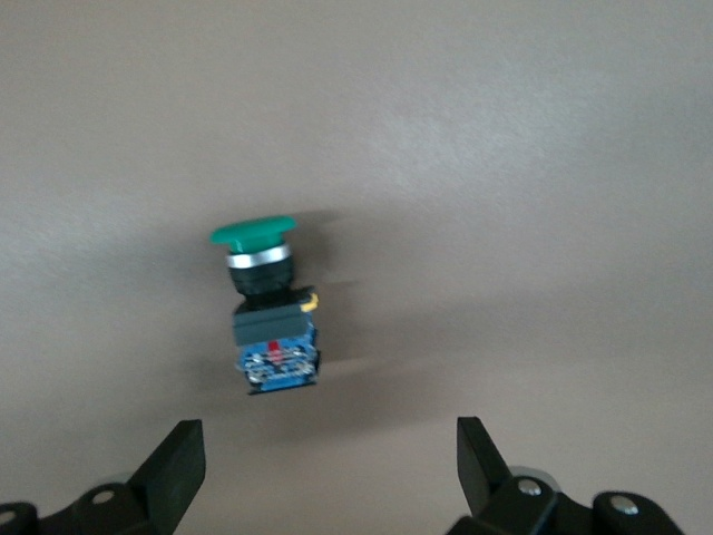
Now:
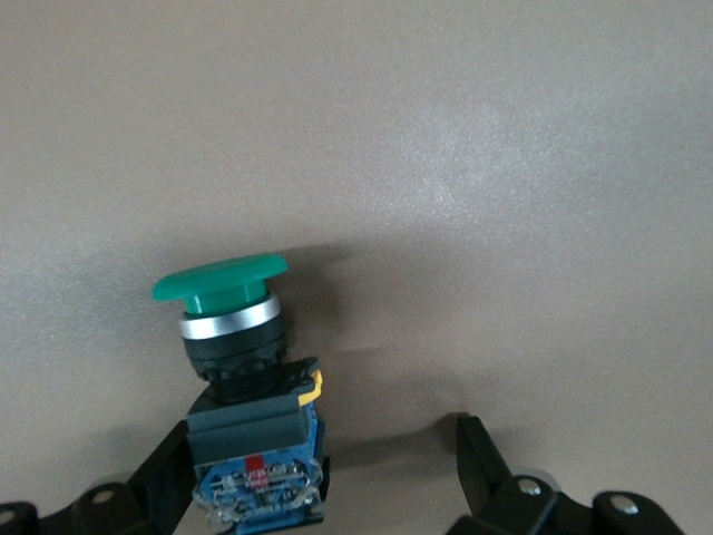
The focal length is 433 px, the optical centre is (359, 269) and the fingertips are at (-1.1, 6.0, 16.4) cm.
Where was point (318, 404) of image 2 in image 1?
[313, 316]
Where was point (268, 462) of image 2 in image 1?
[281, 346]
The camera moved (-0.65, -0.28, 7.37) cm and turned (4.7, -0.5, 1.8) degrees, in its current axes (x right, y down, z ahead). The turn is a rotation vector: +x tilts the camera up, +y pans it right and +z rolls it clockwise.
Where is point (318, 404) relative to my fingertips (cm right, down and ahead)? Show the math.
In image 1: (313, 316)
Lens distortion: small
Without the rotation = (313, 316) rotated by (-4.7, 0.5, -1.8) degrees = (318, 354)
Disparity in y = 354 - 404 = -50 px
Pixels from centre = 354 - 269 = 85 px
Depth = (focal length * move down - pixels from centre * move ahead) / disparity = (433 * (-0.28) - 85 * 7.37) / (-50) = (-121.24 - 626.45) / (-50) = -747.69 / (-50) = 15.0 cm
Right of the camera = (x - centre x) * depth / focal length = (318 - 359) * 15.0 / 433 = -1.4 cm
Down from the camera = (y - centre y) * depth / focal length = (404 - 269) * 15.0 / 433 = 4.7 cm
From the fingertips = (right, down, depth) - fingertips = (-1.4, 4.7, 15.0) - (-1.1, 6.0, 16.4) = (-0.3, -1.3, -1.4) cm
Between the fingers? maybe
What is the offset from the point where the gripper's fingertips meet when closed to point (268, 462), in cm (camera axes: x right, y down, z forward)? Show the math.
In image 1: (281, 346)
Lens distortion: small
Without the rotation = (281, 346) rotated by (-4.7, 0.5, -1.8) degrees = (287, 386)
Disparity in y = 386 - 462 = -76 px
Pixels from centre = 386 - 269 = 117 px
Depth = (focal length * move down - pixels from centre * move ahead) / disparity = (433 * (-0.28) - 117 * 7.37) / (-76) = (-121.24 - 862.29) / (-76) = -983.53 / (-76) = 12.9 cm
Right of the camera = (x - centre x) * depth / focal length = (268 - 359) * 12.9 / 433 = -2.7 cm
Down from the camera = (y - centre y) * depth / focal length = (462 - 269) * 12.9 / 433 = 5.7 cm
From the fingertips = (right, down, depth) - fingertips = (-2.7, 5.7, 12.9) - (-1.1, 6.0, 16.4) = (-1.6, -0.3, -3.5) cm
Between the fingers? maybe
